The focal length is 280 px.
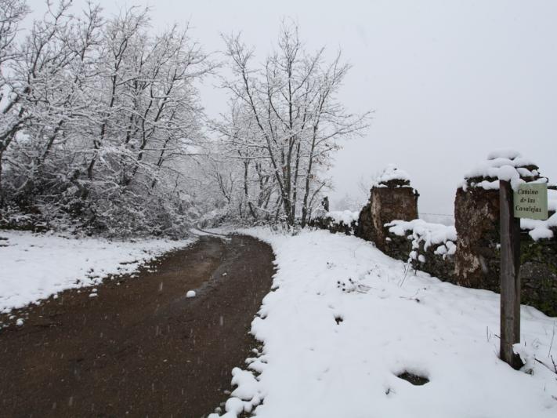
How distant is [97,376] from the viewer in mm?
3775

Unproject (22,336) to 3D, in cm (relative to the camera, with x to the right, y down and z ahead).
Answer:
(-433, 215, 471)

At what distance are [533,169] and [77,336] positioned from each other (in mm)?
8048

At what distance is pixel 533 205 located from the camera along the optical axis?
2.81 metres

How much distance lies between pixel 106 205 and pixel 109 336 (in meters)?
9.39

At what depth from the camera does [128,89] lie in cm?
1404

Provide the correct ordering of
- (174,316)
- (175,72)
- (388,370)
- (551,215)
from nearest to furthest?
(388,370) → (551,215) → (174,316) → (175,72)

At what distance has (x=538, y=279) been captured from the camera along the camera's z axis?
13.6 feet

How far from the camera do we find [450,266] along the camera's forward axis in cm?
567

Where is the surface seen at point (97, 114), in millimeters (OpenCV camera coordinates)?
(-7475, -3920, 11486)

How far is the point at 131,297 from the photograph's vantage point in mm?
6699

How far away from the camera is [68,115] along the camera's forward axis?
10310mm

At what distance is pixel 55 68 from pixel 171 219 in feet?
27.4

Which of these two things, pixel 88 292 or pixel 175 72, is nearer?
pixel 88 292

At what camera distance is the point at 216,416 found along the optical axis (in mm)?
3053

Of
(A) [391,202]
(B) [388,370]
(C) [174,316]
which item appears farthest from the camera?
(A) [391,202]

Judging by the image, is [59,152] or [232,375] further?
[59,152]

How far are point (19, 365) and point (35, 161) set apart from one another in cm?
984

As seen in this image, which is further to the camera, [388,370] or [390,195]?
[390,195]

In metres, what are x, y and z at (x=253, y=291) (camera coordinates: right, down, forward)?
(-0.65, 2.13, 7.17)

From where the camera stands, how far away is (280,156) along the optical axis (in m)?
17.8

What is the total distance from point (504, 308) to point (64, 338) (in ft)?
21.4

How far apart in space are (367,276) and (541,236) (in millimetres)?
3092
